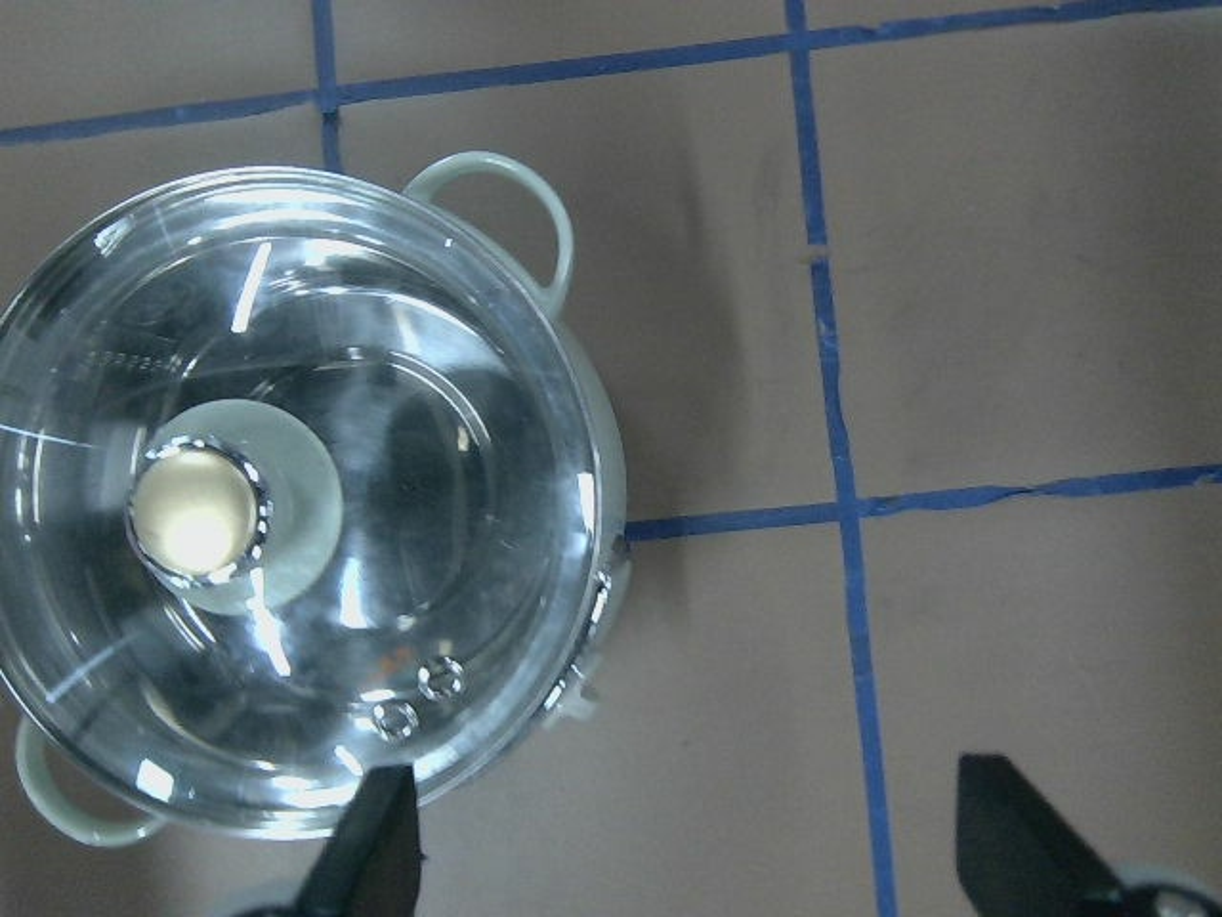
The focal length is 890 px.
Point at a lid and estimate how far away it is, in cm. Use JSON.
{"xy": [298, 533], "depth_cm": 28.2}
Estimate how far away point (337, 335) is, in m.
0.386
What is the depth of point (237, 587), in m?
0.279
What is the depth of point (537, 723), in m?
0.329
